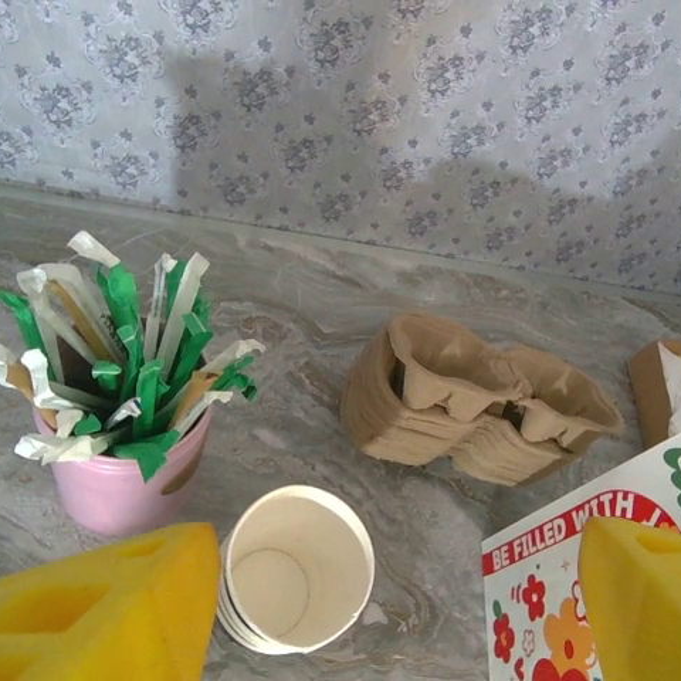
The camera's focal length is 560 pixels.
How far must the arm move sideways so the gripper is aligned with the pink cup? 189 mm left
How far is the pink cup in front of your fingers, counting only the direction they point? ~212 mm
